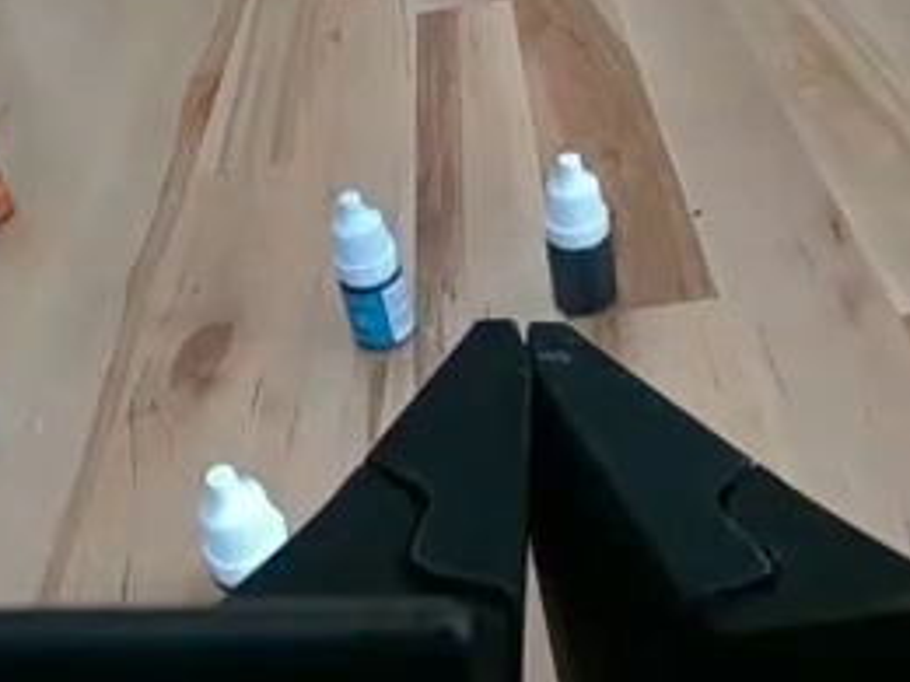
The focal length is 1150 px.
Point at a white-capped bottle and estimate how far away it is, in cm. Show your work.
Pixel: (372, 274)
Opposite edges: (352, 189), (388, 346)
Size in the image = sqrt((388 - 352)^2 + (346 - 189)^2) = 161 px
Actual size: about 4.8 cm
Distance = focal length * actual size / size in the image = 1150 * 4.8 / 161 = 34.3 cm
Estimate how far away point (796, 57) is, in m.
0.431
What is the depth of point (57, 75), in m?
0.552
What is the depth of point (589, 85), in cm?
44.4
